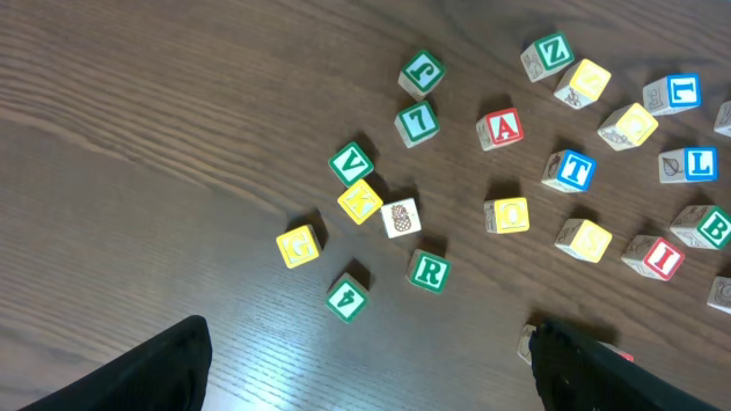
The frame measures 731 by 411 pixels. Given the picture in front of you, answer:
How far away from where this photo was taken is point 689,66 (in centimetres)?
37.2

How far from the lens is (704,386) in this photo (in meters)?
0.36

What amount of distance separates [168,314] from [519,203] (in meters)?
0.34

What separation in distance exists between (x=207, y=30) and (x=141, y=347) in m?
0.37

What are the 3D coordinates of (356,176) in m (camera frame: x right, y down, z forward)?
(-0.008, -0.026, 0.334)

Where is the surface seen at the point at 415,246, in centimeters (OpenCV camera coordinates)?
(4.8, 3.9, 36.4)

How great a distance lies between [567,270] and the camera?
365 millimetres

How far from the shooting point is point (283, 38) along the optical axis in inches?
14.39

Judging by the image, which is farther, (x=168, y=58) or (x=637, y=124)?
(x=168, y=58)

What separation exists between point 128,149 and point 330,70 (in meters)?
0.21

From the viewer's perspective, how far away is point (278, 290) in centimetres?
36.1

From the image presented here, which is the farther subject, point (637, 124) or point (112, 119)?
point (112, 119)

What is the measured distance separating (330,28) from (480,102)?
163mm

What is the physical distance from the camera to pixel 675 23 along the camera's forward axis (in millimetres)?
373

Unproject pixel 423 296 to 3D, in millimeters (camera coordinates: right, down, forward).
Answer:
(56, 88, 363)

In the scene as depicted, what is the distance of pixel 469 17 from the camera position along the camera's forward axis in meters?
0.37

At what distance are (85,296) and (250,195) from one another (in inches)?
7.34

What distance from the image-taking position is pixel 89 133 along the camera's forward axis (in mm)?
361

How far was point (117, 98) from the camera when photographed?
1.187 ft

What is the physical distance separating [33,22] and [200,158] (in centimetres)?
20.9
